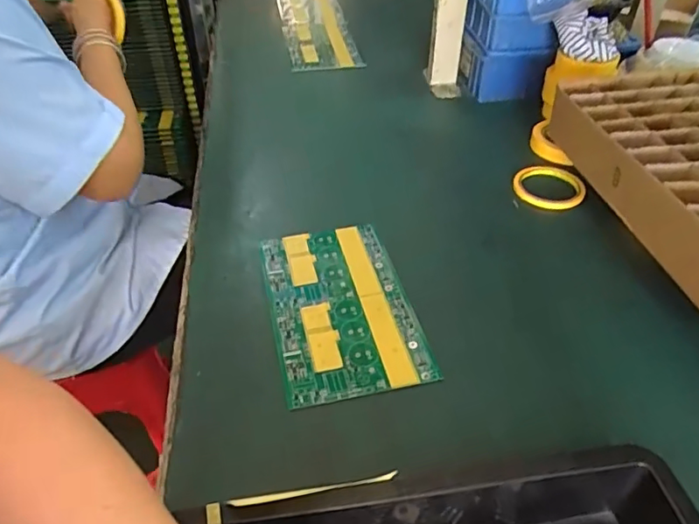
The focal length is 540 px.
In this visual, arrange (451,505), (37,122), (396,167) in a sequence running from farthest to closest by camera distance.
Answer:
(396,167), (37,122), (451,505)

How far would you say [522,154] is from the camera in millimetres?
821

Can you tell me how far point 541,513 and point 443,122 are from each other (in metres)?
0.620

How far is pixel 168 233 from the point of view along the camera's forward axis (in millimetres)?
778

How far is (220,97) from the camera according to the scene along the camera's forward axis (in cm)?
94.2

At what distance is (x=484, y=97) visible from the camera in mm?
985

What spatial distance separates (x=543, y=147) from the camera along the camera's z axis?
32.28 inches

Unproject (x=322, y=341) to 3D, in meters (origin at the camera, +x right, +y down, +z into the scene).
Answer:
(-0.028, 0.080, 0.542)

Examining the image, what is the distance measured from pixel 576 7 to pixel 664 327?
0.551m

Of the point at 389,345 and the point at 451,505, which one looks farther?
the point at 389,345

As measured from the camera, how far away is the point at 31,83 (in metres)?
0.511

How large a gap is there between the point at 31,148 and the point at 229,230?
0.235 m

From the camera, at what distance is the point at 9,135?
20.10 inches

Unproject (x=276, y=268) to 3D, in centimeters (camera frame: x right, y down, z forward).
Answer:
(-8.6, 0.7, 62.5)

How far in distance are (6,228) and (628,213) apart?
697 millimetres

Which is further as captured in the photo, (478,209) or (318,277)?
(478,209)

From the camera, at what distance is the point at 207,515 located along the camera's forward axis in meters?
0.341

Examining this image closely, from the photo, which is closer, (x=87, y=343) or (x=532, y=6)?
(x=87, y=343)

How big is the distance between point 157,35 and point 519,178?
0.892 meters

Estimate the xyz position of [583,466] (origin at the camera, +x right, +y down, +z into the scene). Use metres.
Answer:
(0.159, 0.139, 0.371)

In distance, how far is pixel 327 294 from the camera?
593 millimetres

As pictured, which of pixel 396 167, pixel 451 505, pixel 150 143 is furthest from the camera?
pixel 150 143

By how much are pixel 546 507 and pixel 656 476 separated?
0.273 feet
